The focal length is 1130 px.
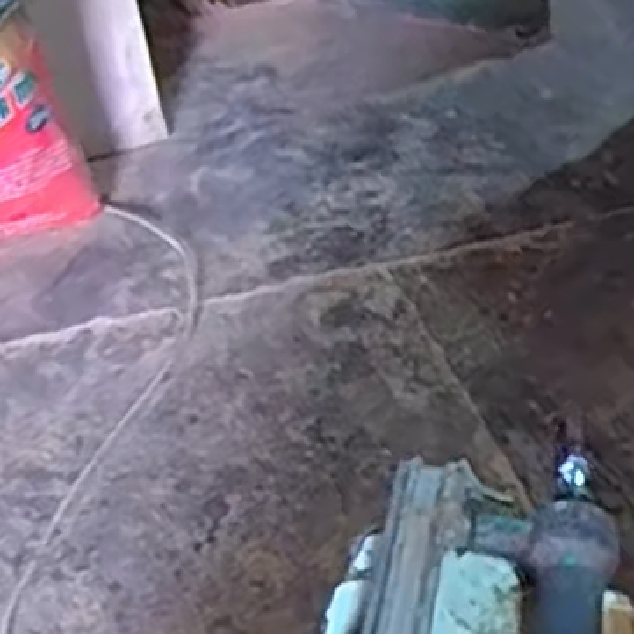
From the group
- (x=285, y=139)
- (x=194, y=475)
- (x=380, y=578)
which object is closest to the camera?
(x=380, y=578)

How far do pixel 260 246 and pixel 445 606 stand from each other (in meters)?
1.457

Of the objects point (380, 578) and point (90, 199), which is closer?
point (380, 578)

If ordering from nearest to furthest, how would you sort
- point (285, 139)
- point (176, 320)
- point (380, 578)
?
1. point (380, 578)
2. point (176, 320)
3. point (285, 139)

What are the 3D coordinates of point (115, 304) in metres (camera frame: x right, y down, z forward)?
(-0.343, -0.021, 1.932)

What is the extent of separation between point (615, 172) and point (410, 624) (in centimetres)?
186.5

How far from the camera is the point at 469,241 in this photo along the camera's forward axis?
2.194 m

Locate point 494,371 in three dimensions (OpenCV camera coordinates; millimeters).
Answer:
(305, 94, 1944)

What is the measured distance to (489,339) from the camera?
78.72 inches

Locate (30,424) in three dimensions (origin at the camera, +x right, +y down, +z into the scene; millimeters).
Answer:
(-446, 167, 1773)

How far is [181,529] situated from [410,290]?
673 mm

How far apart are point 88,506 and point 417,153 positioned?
1062mm

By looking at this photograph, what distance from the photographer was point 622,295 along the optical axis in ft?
6.833

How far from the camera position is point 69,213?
2045 millimetres

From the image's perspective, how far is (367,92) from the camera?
2.665 meters

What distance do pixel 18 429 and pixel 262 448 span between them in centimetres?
38.0

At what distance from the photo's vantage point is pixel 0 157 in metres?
1.938

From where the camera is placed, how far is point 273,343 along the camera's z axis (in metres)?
1.937

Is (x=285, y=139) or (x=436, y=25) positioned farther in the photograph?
(x=436, y=25)

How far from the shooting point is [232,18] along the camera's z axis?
256.5 centimetres

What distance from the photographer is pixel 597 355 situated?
199.4cm

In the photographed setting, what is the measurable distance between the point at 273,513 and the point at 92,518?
0.263 meters

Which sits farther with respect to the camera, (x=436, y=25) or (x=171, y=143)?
(x=436, y=25)
